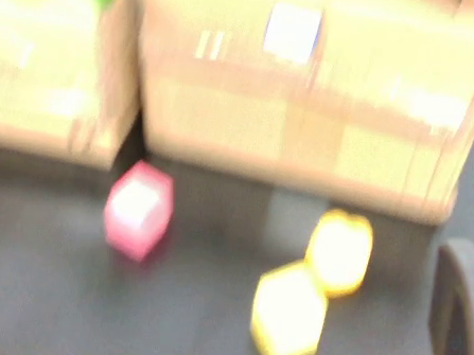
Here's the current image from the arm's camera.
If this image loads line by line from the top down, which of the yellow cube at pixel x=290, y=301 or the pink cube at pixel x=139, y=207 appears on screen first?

the pink cube

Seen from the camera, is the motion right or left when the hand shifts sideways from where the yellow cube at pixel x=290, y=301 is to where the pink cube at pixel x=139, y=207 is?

left

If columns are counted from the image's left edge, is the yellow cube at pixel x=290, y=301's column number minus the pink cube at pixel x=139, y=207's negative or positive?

positive

